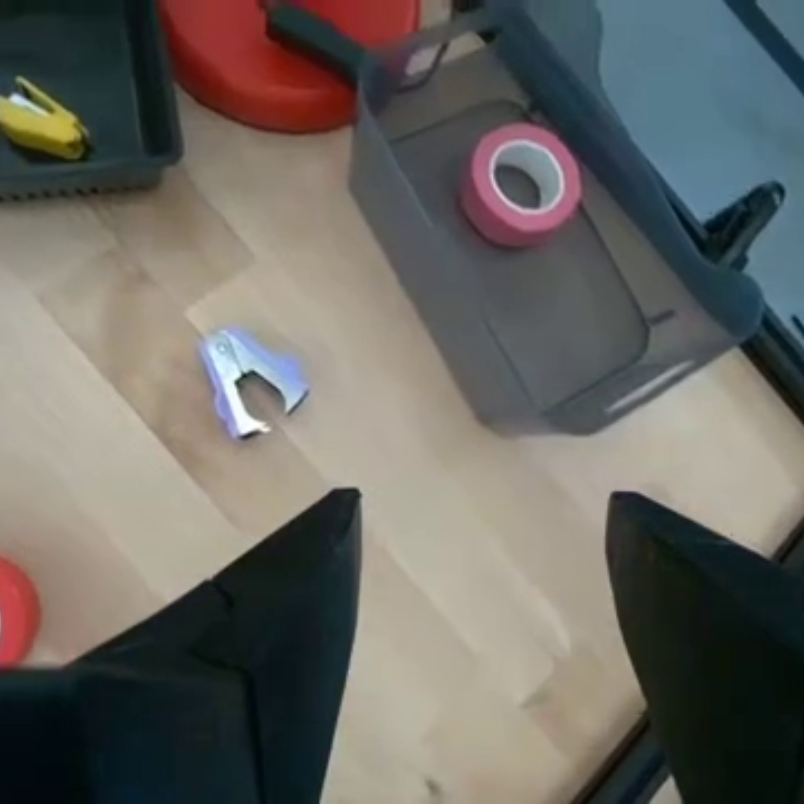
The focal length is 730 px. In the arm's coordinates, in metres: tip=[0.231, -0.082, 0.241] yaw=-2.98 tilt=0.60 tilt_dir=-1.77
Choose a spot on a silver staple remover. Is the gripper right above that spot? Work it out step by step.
Silver staple remover: pixel (235, 360)
Spot straight below the gripper: (319, 537)
Gap right in the picture ~ -0.044 m
Gap up in the picture ~ 0.083 m
Picture right, in the arm's axes = (cos(yaw), sin(yaw)) = (cos(-2.98), sin(-2.98)) = (-0.987, -0.161)
Picture up, in the arm's axes = (-sin(yaw), cos(yaw)) = (0.161, -0.987)
Move = gap right * picture right + gap up * picture up = -0.044 * (-0.987, -0.161) + 0.083 * (0.161, -0.987) = (0.057, -0.075) m
New position = tip + move = (0.231, -0.082) + (0.057, -0.075) = (0.288, -0.157) m
Distance to move = sqrt(0.057**2 + (-0.075)**2) = 0.094 m
Lined up (within 0.02 m)? 0.094 >= 0.02, so no
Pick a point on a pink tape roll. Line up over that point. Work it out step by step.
Pink tape roll: pixel (521, 184)
Spot straight below the gripper: (319, 537)
Gap right in the picture ~ 0.105 m
Gap up in the picture ~ 0.197 m
Picture right, in the arm's axes = (cos(yaw), sin(yaw)) = (cos(-2.98), sin(-2.98)) = (-0.987, -0.161)
Picture up, in the arm's axes = (-sin(yaw), cos(yaw)) = (0.161, -0.987)
Move = gap right * picture right + gap up * picture up = 0.105 * (-0.987, -0.161) + 0.197 * (0.161, -0.987) = (-0.072, -0.211) m
New position = tip + move = (0.231, -0.082) + (-0.072, -0.211) = (0.159, -0.293) m
Distance to move = sqrt((-0.072)**2 + (-0.211)**2) = 0.223 m
Lined up before the move (within 0.02 m)? 0.223 >= 0.02, so no
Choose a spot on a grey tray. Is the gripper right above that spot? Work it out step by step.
Grey tray: pixel (606, 336)
Spot straight below the gripper: (319, 537)
Gap right in the picture ~ 0.161 m
Gap up in the picture ~ 0.116 m
Picture right, in the arm's axes = (cos(yaw), sin(yaw)) = (cos(-2.98), sin(-2.98)) = (-0.987, -0.161)
Picture up, in the arm's axes = (-sin(yaw), cos(yaw)) = (0.161, -0.987)
Move = gap right * picture right + gap up * picture up = 0.161 * (-0.987, -0.161) + 0.116 * (0.161, -0.987) = (-0.140, -0.140) m
New position = tip + move = (0.231, -0.082) + (-0.140, -0.140) = (0.091, -0.222) m
Distance to move = sqrt((-0.140)**2 + (-0.140)**2) = 0.198 m
Lined up (within 0.02 m)? 0.198 >= 0.02, so no
